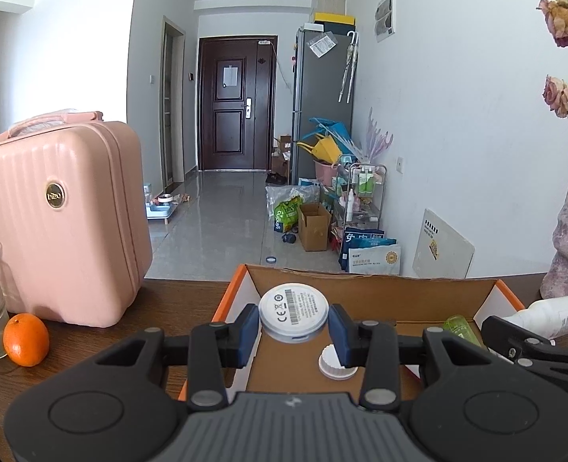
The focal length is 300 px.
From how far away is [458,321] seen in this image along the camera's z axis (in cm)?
29.3

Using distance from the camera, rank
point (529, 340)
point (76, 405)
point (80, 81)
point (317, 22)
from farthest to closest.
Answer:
1. point (317, 22)
2. point (80, 81)
3. point (529, 340)
4. point (76, 405)

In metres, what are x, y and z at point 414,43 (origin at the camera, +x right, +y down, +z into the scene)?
(0.701, -1.032, 1.270)

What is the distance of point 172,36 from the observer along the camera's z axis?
9.813 feet

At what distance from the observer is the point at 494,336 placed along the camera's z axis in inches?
5.07

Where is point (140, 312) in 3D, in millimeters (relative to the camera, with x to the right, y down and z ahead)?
(-186, 103, 340)

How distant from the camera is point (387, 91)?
174.4cm

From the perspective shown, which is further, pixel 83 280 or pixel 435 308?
pixel 435 308

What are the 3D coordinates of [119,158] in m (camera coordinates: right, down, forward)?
(-0.178, -0.079, 0.280)

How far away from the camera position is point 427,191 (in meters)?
1.285

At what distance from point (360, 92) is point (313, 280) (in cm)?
245.3

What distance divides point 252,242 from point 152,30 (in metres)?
2.333

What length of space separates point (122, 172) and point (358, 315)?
31.9 cm

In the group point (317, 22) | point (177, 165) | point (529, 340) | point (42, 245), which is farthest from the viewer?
point (177, 165)

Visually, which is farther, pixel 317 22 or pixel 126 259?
pixel 317 22

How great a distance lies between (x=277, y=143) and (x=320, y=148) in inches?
79.04

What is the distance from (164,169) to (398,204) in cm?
267.0

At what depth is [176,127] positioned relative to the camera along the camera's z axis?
347.6 centimetres

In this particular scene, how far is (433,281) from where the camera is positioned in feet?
1.032

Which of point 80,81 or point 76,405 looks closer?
point 76,405

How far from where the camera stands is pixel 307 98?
8.432 feet

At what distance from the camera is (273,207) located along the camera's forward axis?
2535mm

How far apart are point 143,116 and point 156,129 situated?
38.0cm
